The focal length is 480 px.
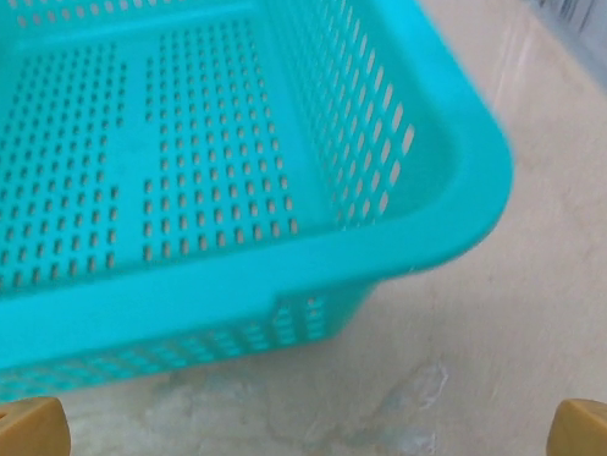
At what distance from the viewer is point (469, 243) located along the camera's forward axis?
0.330 ft

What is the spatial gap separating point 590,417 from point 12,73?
1.275ft

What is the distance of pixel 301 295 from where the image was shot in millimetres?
97

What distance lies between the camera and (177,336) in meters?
0.096

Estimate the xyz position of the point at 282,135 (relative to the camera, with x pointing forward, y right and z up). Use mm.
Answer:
(277, -12, 53)

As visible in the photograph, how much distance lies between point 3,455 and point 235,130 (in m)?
0.229

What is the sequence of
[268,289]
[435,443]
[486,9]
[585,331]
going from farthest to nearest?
1. [486,9]
2. [585,331]
3. [435,443]
4. [268,289]

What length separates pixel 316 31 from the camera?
0.237 m

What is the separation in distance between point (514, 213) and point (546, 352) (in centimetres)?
7.3

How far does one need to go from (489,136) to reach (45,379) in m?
0.161

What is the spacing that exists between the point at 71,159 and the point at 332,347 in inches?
7.52

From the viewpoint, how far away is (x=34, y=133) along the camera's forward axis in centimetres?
29.7

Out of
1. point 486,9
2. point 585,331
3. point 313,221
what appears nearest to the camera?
point 585,331

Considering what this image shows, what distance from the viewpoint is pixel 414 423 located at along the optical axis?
0.177m

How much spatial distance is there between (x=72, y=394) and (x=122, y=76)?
220mm

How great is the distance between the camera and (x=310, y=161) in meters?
0.256

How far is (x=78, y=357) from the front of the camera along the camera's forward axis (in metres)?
0.094

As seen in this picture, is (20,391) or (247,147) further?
(247,147)

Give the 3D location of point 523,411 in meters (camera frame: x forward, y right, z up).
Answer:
(0.177, 0.083, -0.069)

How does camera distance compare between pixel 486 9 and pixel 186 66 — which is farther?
pixel 486 9

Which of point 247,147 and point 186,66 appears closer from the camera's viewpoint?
point 247,147

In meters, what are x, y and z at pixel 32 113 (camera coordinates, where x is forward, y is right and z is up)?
(0.310, -0.174, 0.074)

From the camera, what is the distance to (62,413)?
0.306 ft
